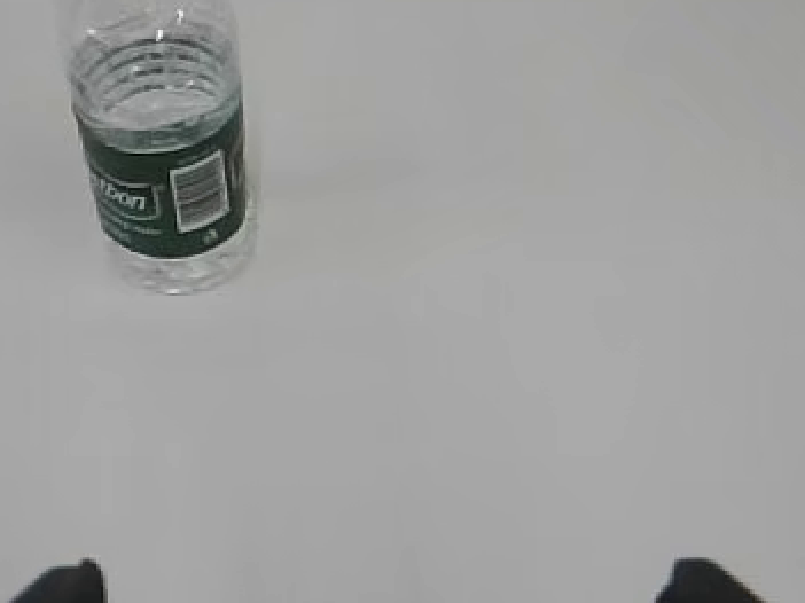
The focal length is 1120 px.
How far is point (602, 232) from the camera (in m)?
0.482
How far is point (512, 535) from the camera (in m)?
0.395
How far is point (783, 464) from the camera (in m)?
0.418
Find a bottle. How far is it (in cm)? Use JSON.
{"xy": [161, 97], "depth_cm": 38.0}
